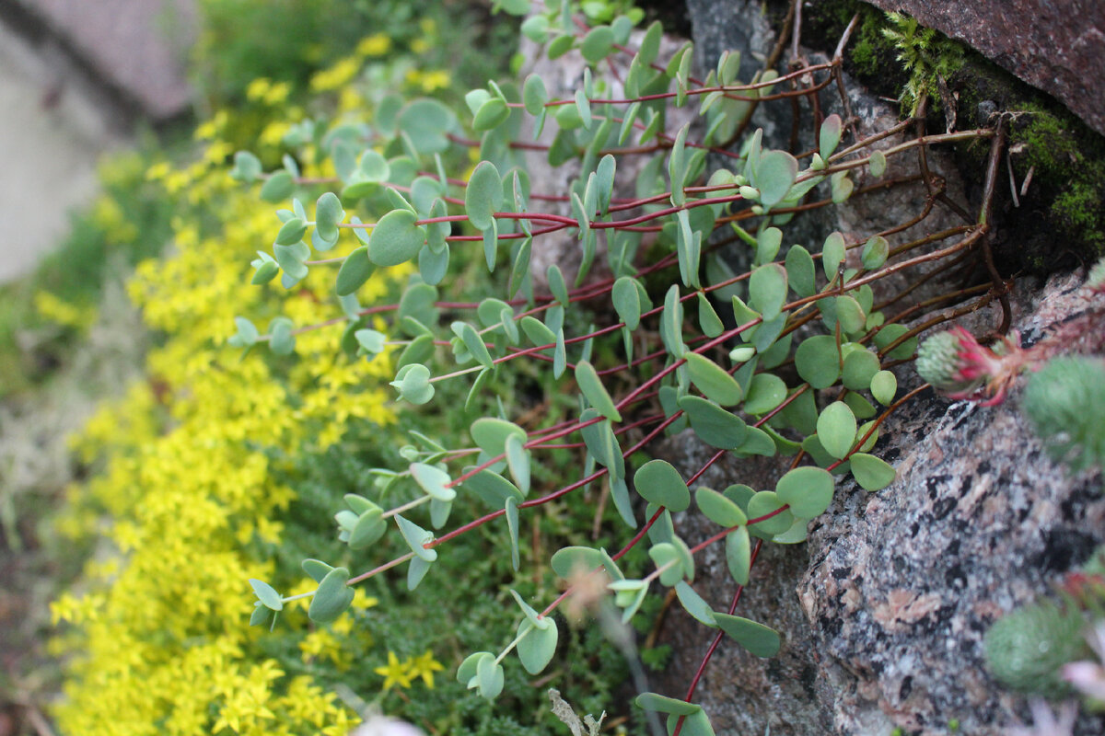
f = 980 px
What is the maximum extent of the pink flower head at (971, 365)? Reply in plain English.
I'd guess 21 millimeters.
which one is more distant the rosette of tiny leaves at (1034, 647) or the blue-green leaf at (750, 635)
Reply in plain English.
Farther: the blue-green leaf
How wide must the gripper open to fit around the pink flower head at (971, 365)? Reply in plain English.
That'd be about 12 millimeters.
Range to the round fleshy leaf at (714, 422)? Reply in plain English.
Roughly 226 millimeters.
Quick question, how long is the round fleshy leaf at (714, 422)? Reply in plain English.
around 17 millimeters
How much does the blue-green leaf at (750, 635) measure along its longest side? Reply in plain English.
I'd say 16 millimeters.
